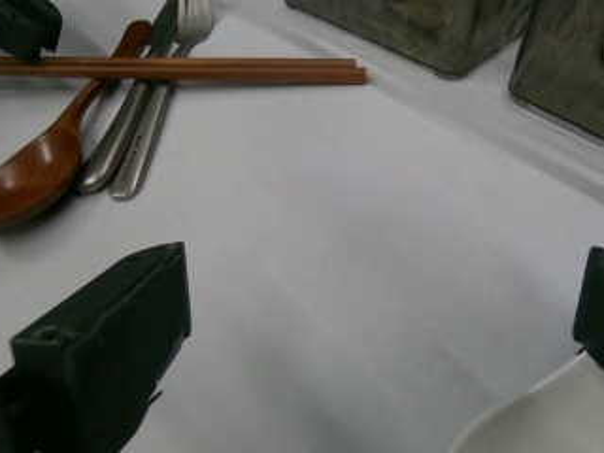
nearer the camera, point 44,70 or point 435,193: Point 435,193
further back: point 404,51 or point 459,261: Point 404,51
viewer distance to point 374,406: 11.8 centimeters
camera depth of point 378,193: 16.7 centimeters
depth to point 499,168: 16.6 centimeters
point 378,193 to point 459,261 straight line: 4.4 centimeters
